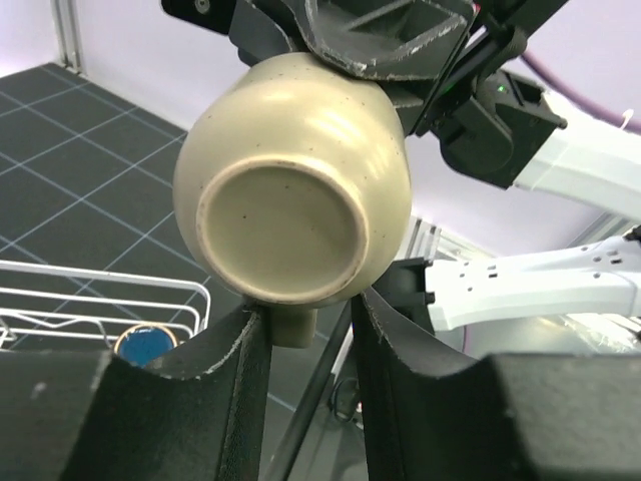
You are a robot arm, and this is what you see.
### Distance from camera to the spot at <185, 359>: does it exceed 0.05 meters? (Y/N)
Y

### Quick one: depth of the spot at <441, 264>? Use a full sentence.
The camera is separated from the spot at <441, 264> by 41.8 centimeters.

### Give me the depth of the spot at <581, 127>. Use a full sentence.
The spot at <581, 127> sits 25.8 centimeters from the camera.

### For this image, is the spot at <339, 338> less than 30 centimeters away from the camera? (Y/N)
N

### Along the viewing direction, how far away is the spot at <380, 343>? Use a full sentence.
The z-distance from the camera to the spot at <380, 343> is 8.9 centimeters.

